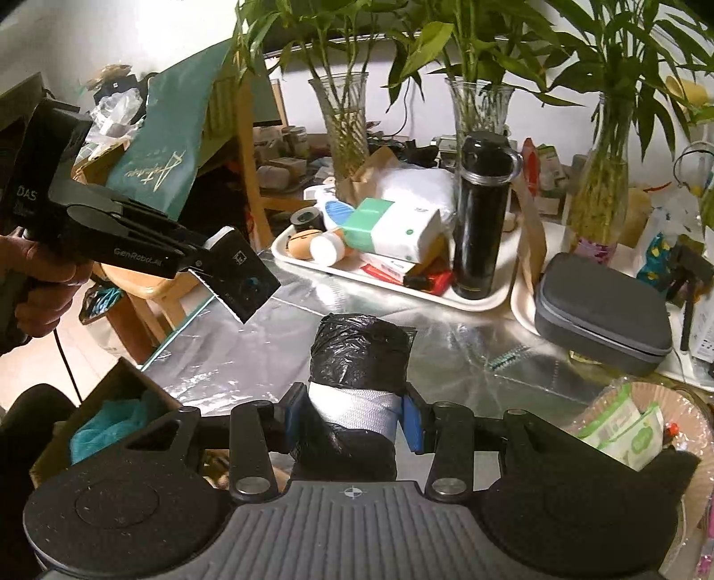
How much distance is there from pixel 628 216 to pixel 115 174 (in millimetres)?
1364

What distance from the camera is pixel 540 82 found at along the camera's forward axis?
11.54 inches

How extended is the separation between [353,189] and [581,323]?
1.458 feet

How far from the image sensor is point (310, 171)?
1.09m

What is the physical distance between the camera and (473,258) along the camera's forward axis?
445 millimetres

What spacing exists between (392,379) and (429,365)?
31.4cm

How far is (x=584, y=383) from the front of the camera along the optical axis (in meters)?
0.36

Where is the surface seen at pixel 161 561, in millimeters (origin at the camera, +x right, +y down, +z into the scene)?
(-28, 37, 33)

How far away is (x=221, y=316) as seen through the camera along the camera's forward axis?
1.765ft

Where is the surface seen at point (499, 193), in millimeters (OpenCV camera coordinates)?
(177, -142, 363)

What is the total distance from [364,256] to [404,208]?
0.11 meters

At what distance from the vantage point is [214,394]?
429 millimetres

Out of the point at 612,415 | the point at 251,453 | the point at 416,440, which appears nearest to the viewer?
the point at 251,453

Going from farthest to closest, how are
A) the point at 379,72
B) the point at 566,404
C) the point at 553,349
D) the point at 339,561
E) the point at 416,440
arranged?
the point at 379,72 → the point at 553,349 → the point at 566,404 → the point at 416,440 → the point at 339,561

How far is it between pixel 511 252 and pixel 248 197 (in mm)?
672

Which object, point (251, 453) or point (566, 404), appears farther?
point (566, 404)

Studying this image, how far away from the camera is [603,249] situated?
43.4cm

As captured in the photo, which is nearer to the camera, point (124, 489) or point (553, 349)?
point (124, 489)

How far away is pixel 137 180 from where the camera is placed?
0.72 metres

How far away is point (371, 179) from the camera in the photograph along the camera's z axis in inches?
23.98

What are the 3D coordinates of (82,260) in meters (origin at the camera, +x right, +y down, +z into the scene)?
(-0.191, -0.036, 0.177)

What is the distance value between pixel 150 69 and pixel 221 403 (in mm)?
1991
